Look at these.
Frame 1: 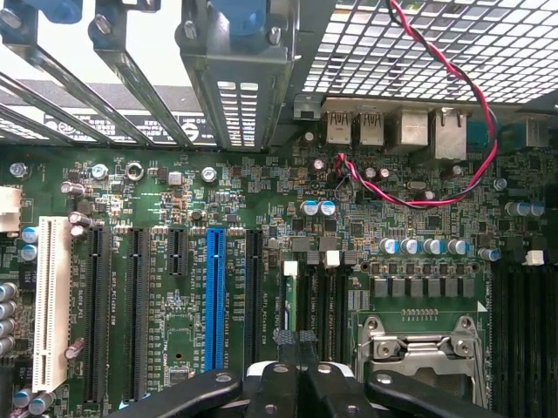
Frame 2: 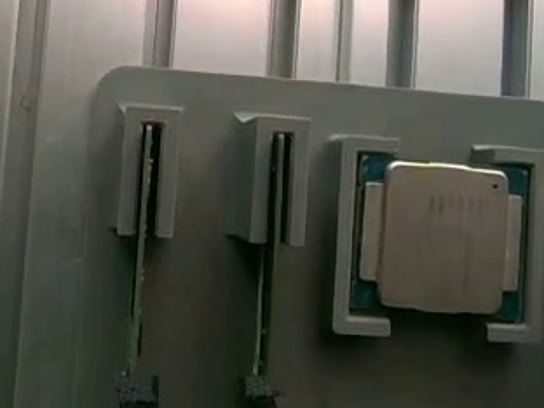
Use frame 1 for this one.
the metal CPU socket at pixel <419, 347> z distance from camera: 19.1 cm
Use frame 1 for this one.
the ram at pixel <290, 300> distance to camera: 17.6 cm
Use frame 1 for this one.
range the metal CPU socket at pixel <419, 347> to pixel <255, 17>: 18.5 cm
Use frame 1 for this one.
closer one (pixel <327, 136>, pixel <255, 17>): pixel <255, 17>
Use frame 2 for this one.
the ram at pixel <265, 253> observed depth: 19.4 cm
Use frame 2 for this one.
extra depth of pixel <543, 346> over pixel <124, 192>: 5.4 cm
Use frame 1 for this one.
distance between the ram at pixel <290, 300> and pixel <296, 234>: 3.7 cm
